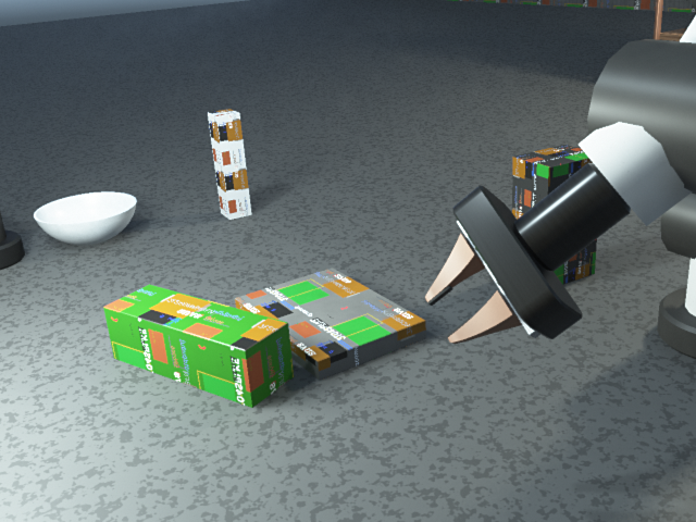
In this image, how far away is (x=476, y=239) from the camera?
0.566m

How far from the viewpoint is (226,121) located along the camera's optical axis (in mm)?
1259

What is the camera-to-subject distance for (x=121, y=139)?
1903 mm

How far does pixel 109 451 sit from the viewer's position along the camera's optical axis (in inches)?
28.99

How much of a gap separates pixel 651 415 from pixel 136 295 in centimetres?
56.0

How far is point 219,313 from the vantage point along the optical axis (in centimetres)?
83.9

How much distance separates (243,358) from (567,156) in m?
0.478

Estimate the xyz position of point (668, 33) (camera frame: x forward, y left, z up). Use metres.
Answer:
(1.974, -0.816, 0.581)

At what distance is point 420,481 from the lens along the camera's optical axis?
66.5 cm

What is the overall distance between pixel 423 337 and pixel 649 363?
24.4 centimetres

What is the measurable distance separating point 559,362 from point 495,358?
0.222 ft

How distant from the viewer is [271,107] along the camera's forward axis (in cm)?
216.0

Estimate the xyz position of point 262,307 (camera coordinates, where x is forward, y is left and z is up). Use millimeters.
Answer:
(944, 102, -55)

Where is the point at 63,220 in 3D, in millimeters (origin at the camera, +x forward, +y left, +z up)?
(1301, 463, 66)

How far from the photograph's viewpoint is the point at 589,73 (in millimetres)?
2354

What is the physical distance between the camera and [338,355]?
2.723 feet
